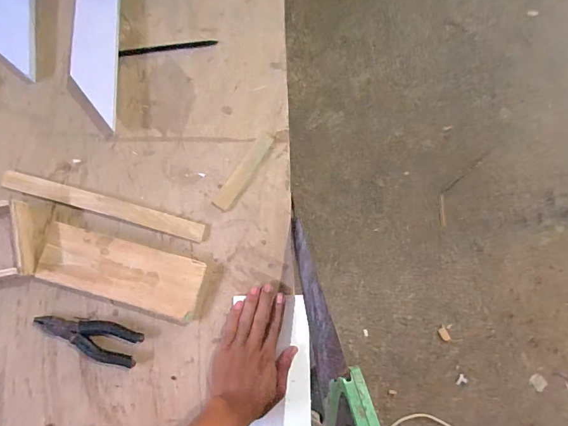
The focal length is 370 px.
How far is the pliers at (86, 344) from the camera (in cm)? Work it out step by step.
Opposite edges: (34, 323), (133, 358)
True size across the view ≈ 14.6 cm
Size in pixels = sqrt((133 - 34)^2 + (358 - 323)^2) = 105 px
Distance = focal length * true size / size in pixels = 370 * 14.6 / 105 = 51.4 cm
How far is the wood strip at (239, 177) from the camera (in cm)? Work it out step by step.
Opposite edges: (273, 135), (218, 208)
True size across the view ≈ 14.0 cm
Size in pixels = sqrt((273 - 218)^2 + (208 - 135)^2) = 91 px
Distance = focal length * true size / size in pixels = 370 * 14.0 / 91 = 56.9 cm
